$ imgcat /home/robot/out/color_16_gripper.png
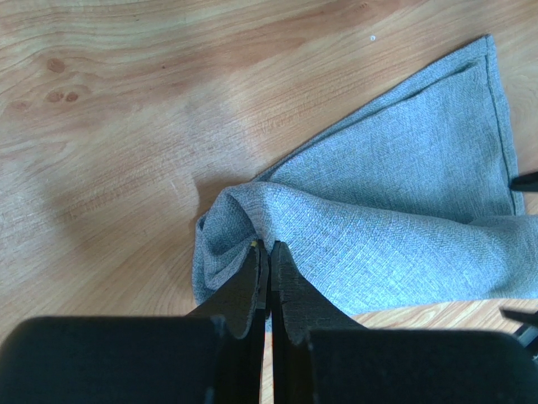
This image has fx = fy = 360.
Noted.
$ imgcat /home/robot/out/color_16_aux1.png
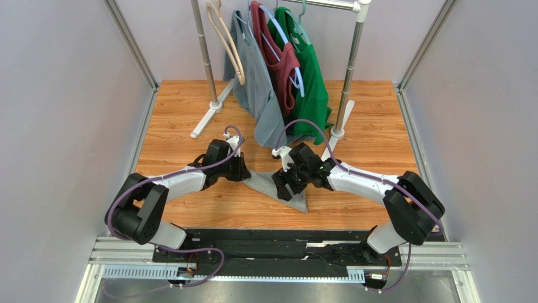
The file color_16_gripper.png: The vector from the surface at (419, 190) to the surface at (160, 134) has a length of 150 millimetres.
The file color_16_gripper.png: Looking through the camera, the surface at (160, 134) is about 148 millimetres away.
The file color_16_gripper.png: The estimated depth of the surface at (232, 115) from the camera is 160 millimetres.
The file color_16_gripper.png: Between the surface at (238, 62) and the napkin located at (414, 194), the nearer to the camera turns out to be the surface at (238, 62).
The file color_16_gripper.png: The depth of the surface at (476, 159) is 233 millimetres.
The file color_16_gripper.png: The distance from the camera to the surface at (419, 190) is 214 millimetres.
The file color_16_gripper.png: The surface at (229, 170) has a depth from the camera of 163 millimetres.
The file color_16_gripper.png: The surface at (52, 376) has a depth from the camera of 30 millimetres.
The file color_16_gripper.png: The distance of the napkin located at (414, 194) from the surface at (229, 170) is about 116 millimetres.
